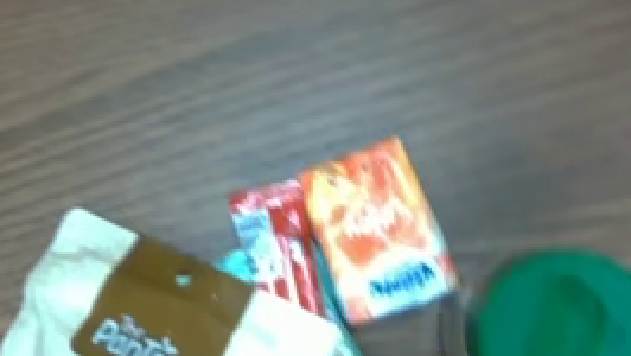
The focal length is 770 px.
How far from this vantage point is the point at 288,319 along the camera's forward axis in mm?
341

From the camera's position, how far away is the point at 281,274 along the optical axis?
0.35 m

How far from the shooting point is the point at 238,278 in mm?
349

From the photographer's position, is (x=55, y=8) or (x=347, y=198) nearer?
(x=347, y=198)

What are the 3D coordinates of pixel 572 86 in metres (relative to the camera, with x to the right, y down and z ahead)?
(0.121, -0.043, 0.396)

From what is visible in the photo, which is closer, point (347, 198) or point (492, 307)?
point (492, 307)

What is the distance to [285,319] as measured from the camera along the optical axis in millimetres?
342

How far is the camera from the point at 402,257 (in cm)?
35.6

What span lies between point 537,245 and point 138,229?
194 millimetres

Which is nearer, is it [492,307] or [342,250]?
[492,307]

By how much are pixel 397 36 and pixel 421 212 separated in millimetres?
94

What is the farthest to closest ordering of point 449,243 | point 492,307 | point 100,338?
point 449,243 > point 100,338 > point 492,307

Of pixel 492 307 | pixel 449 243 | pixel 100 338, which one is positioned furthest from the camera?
pixel 449 243

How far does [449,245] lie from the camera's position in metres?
0.38

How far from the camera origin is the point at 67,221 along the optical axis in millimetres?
382

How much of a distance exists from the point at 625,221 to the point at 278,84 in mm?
177

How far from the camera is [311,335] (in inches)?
13.39

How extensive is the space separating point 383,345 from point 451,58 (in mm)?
145

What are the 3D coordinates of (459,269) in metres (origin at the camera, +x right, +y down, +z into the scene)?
(0.067, 0.044, 0.380)

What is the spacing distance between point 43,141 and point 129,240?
7.3cm

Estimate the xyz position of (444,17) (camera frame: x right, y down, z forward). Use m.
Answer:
(0.062, -0.078, 0.401)

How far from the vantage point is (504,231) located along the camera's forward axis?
15.11 inches
